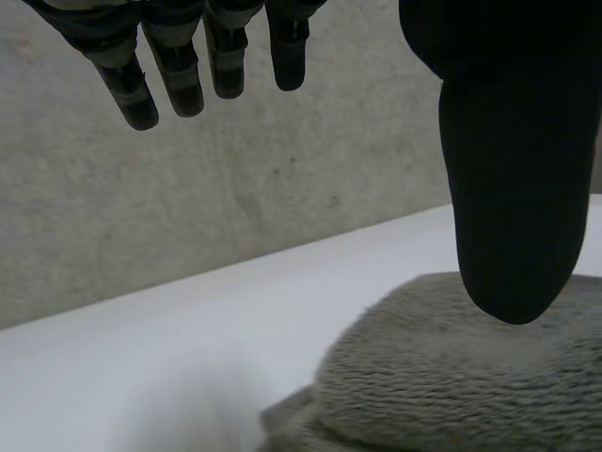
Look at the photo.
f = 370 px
1. Is the distance from the camera to point (29, 330) greater than the distance to point (379, 240)?
nope
2. Need the closer of point (71, 366) and point (362, 39) to the camera. Answer in a sentence.
Checking point (71, 366) against point (362, 39), the one with less depth is point (71, 366).
3. More than 20 in between the camera and point (166, 406)?
nope
4. Need depth of point (98, 402) from the camera. I need it in inches. Answer in a sentence.
Point (98, 402) has a depth from the camera of 12.5 in.
5. How far into the scene is point (182, 159), counting from the camera? I need it in inches. Answer in a sentence.
From where the picture was taken, point (182, 159) is about 24.8 in away.
